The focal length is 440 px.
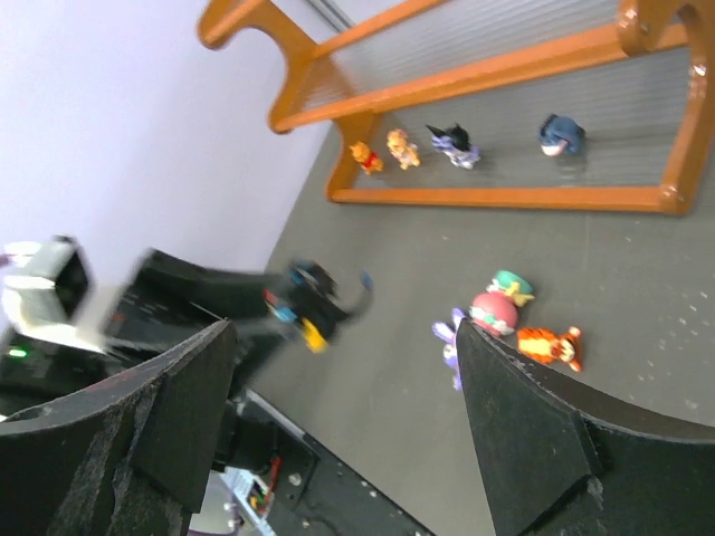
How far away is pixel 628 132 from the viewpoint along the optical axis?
407mm

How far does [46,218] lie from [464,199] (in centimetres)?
61.2

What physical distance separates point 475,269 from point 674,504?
43.0 centimetres

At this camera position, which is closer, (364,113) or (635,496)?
(635,496)

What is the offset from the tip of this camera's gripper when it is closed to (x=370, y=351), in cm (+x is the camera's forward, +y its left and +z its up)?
(38.8, -2.0, -7.7)

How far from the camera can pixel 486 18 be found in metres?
0.389

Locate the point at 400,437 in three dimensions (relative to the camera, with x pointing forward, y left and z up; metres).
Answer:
(0.454, -0.045, -0.172)

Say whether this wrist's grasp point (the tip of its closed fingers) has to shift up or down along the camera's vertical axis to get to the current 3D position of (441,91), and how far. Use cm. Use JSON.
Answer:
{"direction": "up", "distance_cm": 18.1}

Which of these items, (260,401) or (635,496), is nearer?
(635,496)

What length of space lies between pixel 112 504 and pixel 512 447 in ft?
0.264

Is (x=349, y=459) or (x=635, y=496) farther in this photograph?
(x=349, y=459)

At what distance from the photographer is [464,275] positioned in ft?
1.582

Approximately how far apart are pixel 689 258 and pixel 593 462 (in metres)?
0.346

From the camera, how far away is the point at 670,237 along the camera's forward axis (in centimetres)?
34.7

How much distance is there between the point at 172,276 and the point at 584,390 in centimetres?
29.7

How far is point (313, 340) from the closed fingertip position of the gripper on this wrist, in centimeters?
16.0

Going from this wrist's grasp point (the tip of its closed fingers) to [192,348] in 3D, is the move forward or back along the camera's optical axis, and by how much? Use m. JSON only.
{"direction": "back", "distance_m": 0.037}

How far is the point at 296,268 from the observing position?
0.324 meters

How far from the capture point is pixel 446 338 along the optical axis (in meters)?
0.451

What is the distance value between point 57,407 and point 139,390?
13mm

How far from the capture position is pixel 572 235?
409 mm

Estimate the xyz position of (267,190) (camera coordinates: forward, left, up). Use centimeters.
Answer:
(86.3, 17.7, 16.0)

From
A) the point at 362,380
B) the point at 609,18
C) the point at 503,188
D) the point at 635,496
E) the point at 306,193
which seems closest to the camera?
the point at 635,496

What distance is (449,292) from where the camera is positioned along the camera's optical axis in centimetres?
48.7

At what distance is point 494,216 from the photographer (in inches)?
19.10

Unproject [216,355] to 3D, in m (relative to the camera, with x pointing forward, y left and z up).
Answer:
(0.125, 0.040, -0.024)

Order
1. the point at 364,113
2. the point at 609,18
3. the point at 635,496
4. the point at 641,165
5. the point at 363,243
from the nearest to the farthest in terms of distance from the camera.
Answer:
the point at 635,496 → the point at 609,18 → the point at 641,165 → the point at 363,243 → the point at 364,113
